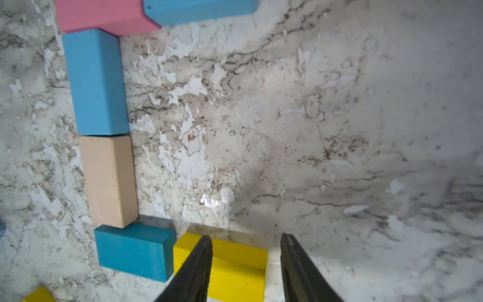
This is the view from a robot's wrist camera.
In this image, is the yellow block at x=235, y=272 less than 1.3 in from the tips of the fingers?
Yes

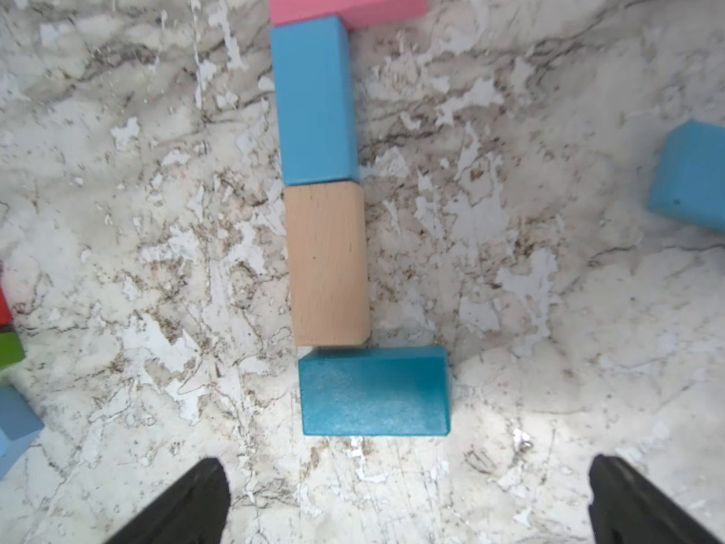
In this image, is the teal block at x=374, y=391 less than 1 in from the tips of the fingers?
No

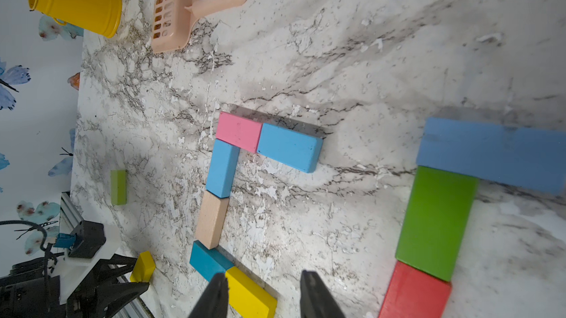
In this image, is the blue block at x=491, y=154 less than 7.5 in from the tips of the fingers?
Yes

